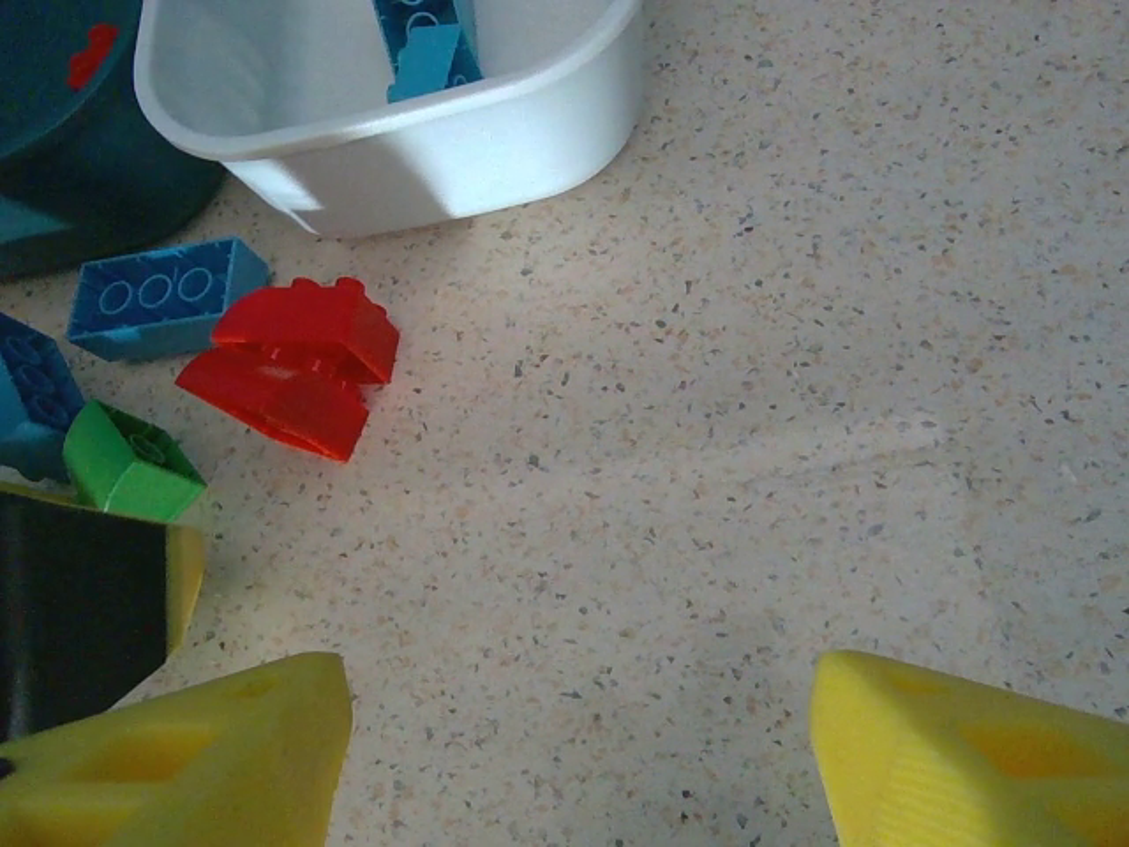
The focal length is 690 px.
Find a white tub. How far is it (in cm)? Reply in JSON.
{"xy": [265, 87], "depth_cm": 26.9}
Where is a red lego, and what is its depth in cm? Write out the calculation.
Location: (288, 366)
Edges: (227, 313), (363, 384)
Size in the image = sqrt((363 - 227)^2 + (384 - 313)^2) = 153 px
Real size ≈ 4.6 cm
Distance from the camera = focal length * real size / size in the image = 690 * 4.6 / 153 = 20.7 cm
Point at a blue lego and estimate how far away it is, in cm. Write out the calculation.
Location: (154, 304)
Edges: (71, 318), (261, 286)
Size in the image = sqrt((261 - 71)^2 + (318 - 286)^2) = 193 px
Real size ≈ 6.7 cm
Distance from the camera = focal length * real size / size in the image = 690 * 6.7 / 193 = 24.0 cm
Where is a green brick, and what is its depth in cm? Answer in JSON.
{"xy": [127, 466], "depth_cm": 20.6}
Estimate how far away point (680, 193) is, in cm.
23.4
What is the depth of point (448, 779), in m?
0.188
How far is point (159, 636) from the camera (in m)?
0.172
